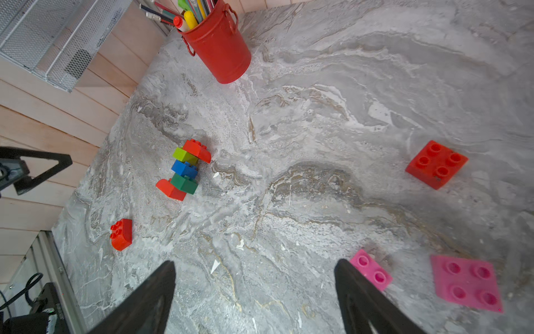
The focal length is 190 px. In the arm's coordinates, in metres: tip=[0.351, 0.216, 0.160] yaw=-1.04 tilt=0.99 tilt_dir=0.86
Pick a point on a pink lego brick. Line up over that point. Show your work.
Pink lego brick: pixel (464, 279)
Going straight down, the gripper lands at: (314, 266)
Offset right in the image ~ 0.121 m
Offset up in the image ~ -0.006 m
Image right, in the arm's axes = (cos(yaw), sin(yaw)) = (cos(-1.04), sin(-1.04)) = (0.506, -0.862)
Image up, in the arm's axes = (-sin(yaw), cos(yaw)) = (0.862, 0.506)
Move = offset right * image right + offset up * image up = 0.121 * (0.506, -0.862) + (-0.006) * (0.862, 0.506) = (0.056, -0.107) m
Goal = tip + move = (0.351, 0.216) + (0.056, -0.107) = (0.407, 0.109) m
Length of the move = sqrt(0.056**2 + (-0.107)**2) = 0.121 m
Lined up to begin with (within 0.02 m)? 0.121 >= 0.02, so no
